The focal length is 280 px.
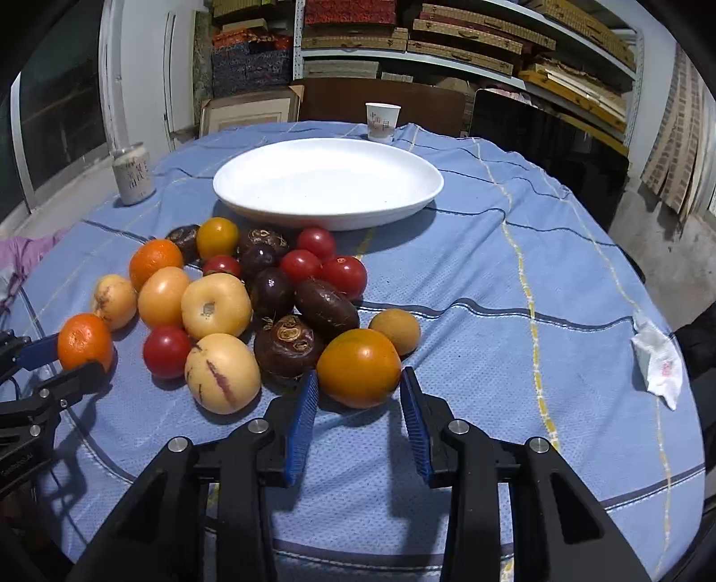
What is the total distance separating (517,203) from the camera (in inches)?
12.61

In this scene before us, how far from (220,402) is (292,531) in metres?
0.066

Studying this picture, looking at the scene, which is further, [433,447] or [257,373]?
[257,373]

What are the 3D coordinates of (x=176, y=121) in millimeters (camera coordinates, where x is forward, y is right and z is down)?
(1040, -1046, -1045)

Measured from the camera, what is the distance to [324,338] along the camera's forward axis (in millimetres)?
140

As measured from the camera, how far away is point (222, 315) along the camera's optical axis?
135 mm

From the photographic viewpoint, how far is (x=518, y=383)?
14.3cm

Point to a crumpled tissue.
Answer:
[658, 363]

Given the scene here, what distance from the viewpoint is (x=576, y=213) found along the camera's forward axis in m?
0.322

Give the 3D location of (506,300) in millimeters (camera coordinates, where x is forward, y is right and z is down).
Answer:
(190, 112, -4)

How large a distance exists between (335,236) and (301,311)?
112mm

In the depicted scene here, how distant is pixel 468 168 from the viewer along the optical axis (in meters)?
0.425

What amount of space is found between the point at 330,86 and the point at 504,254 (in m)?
1.377

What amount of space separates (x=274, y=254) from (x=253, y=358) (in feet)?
0.254

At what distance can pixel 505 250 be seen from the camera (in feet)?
0.773

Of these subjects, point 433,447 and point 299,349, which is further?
point 299,349

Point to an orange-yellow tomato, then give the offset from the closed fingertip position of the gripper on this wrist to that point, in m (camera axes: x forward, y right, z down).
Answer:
(360, 367), offset (-0.017, -0.001, -0.011)

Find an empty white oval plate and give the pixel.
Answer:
[327,179]

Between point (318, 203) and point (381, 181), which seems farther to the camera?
point (381, 181)

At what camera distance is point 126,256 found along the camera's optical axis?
0.206 meters
